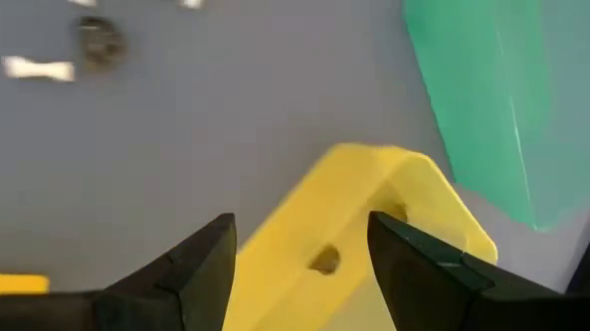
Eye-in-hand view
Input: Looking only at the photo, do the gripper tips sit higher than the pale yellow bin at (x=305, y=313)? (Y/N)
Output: Y
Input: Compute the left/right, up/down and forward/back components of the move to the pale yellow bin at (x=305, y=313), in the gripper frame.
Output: 1.8 cm to the right, 13.6 cm down, 10.9 cm forward
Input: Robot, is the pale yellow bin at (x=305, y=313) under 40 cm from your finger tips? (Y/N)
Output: Y
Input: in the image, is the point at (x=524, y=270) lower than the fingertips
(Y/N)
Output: Y
